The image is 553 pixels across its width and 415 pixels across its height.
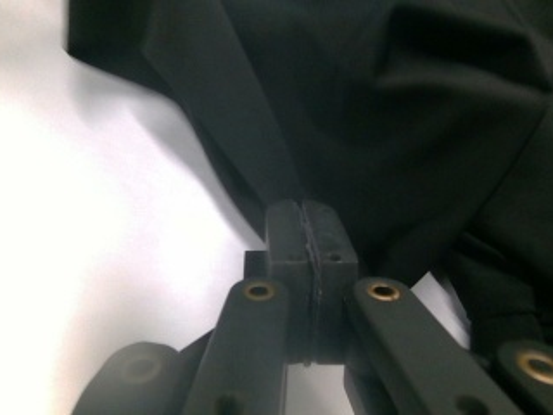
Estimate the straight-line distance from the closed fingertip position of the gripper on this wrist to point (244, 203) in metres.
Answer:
0.02

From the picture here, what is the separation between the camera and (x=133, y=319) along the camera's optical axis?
112 millimetres

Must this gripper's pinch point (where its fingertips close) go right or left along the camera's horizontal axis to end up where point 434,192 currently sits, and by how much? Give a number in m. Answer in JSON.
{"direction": "right", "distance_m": 0.043}

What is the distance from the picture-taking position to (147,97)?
15.1cm

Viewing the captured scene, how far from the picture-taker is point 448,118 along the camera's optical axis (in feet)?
0.41

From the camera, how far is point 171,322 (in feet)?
0.37

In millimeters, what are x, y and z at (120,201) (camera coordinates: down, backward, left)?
(-2, -131, 56)

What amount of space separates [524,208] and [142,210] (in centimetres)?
12.0

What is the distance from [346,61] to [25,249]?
132 millimetres

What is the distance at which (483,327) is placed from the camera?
0.329 ft

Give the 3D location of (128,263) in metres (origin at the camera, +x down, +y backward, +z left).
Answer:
(0.018, -0.121, 0.048)

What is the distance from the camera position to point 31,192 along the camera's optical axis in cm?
13.1

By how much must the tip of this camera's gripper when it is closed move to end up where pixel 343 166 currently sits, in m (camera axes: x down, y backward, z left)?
(-0.022, -0.013, -0.017)

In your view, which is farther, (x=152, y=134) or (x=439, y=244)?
(x=152, y=134)

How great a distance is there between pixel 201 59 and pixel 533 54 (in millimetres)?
121

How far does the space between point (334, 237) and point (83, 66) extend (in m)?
0.14

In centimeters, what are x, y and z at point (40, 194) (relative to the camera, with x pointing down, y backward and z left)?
(-0.5, -13.1, 8.5)

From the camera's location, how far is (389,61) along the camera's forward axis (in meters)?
0.15

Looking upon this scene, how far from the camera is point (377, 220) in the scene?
113 mm

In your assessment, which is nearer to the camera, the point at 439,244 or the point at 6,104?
the point at 439,244

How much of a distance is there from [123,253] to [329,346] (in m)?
0.08

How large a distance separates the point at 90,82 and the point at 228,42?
0.231ft

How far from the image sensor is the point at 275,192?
0.373 feet

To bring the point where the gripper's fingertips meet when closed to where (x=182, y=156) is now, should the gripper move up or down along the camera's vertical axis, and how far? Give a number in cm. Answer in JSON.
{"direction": "up", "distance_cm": 2.7}
